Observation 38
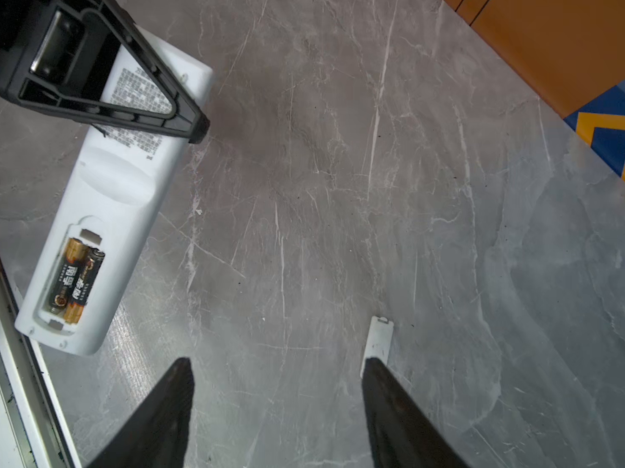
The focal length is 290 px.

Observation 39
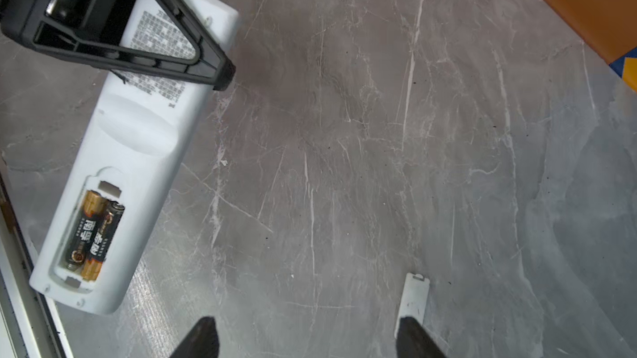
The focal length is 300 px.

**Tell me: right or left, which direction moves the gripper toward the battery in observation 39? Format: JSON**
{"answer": "left"}

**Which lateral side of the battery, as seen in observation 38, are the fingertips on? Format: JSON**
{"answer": "right"}

